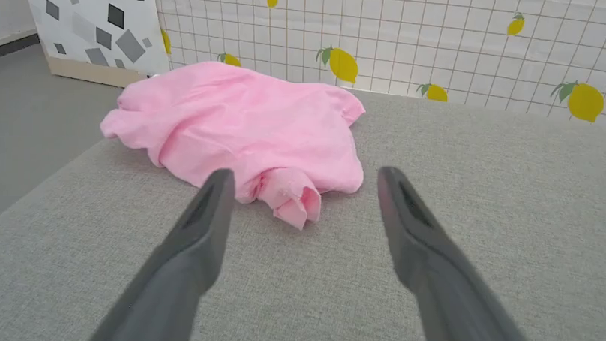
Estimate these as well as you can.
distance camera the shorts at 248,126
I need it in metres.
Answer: 0.296
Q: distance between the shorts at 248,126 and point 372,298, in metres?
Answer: 0.159
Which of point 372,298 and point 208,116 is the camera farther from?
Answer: point 208,116
